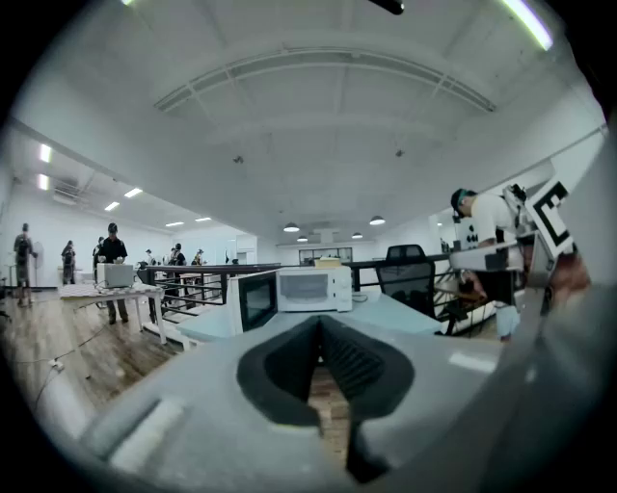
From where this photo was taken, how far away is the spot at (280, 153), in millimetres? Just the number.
2845
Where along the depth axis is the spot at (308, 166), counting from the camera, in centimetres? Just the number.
325.7
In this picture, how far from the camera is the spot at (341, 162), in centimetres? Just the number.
312.2
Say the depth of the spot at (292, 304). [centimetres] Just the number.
83.3
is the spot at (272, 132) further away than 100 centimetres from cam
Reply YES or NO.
YES.
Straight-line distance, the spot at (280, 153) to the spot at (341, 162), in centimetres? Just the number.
142.3
